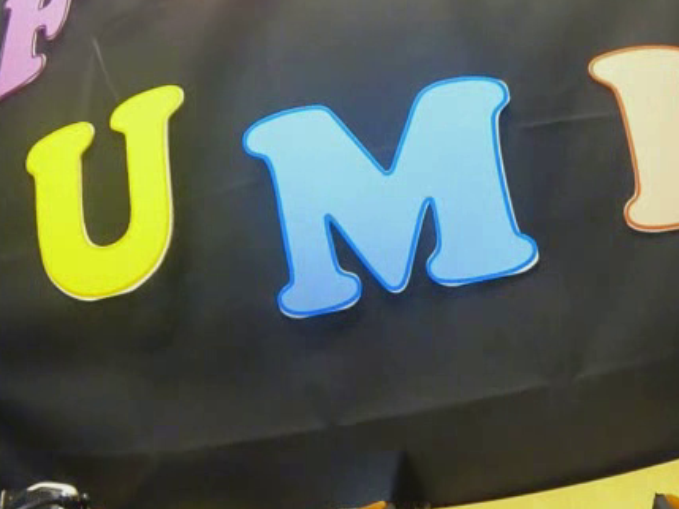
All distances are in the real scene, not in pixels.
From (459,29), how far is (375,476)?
623 millimetres

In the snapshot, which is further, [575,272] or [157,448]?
[157,448]

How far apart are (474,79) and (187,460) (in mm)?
737

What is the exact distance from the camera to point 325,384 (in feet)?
2.129

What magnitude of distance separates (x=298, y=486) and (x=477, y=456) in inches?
10.34

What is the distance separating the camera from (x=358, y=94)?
634mm

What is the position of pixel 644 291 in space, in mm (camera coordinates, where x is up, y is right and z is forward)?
(-49, 379, 546)

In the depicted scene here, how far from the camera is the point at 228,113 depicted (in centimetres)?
67.0

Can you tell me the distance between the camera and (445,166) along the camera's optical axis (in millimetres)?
607

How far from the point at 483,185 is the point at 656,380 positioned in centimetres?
37.0

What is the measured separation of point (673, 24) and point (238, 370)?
0.820 meters

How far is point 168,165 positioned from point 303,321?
315mm

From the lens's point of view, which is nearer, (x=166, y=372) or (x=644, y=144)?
(x=644, y=144)

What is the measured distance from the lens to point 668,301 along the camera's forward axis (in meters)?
0.536

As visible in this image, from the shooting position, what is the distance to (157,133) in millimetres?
687

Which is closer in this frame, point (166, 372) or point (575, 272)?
point (575, 272)

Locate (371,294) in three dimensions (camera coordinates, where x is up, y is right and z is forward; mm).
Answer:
(-57, 39, 632)

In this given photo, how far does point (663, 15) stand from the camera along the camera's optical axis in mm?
533

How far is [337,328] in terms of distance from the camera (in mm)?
643

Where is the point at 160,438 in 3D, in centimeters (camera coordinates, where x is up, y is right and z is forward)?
(-30.3, -30.0, 70.9)

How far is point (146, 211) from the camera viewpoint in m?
0.686
